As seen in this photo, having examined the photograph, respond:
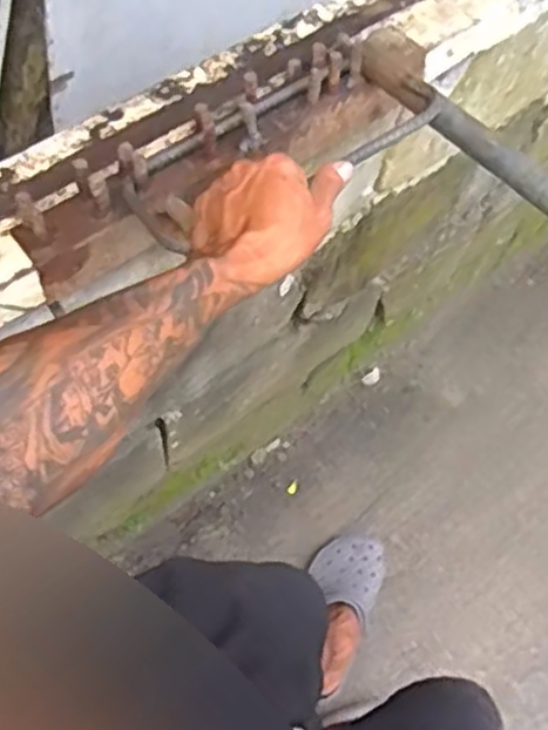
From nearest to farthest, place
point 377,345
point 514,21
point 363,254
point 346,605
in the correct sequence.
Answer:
point 514,21 → point 363,254 → point 346,605 → point 377,345

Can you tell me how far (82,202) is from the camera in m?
0.647

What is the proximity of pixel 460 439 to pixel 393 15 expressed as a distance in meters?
0.912

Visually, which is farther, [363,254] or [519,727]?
[519,727]

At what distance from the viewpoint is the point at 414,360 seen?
159.1cm

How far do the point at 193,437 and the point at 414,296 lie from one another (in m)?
0.461

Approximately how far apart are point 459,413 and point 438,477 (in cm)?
13.7

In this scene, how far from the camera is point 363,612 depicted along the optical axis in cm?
131.6

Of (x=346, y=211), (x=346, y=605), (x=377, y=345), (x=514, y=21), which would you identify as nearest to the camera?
(x=514, y=21)

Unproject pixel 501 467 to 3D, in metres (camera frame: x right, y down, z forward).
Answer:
(0.409, 0.186, 1.518)

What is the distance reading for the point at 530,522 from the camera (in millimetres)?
1475

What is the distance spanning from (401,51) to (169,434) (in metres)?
0.578

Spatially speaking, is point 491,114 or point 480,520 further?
point 480,520

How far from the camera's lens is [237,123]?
2.263ft

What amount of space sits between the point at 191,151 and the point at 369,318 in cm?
68.1

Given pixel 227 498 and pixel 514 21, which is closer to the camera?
pixel 514 21

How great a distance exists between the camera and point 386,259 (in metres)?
1.164

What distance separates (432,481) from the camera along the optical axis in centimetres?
149.6

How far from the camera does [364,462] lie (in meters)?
1.498

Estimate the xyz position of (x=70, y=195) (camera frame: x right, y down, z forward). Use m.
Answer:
(-0.166, -0.138, 0.665)

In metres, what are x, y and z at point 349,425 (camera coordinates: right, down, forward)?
(0.135, 0.110, 1.515)

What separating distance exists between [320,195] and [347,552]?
90.3 centimetres

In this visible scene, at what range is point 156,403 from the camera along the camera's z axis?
100.2 cm
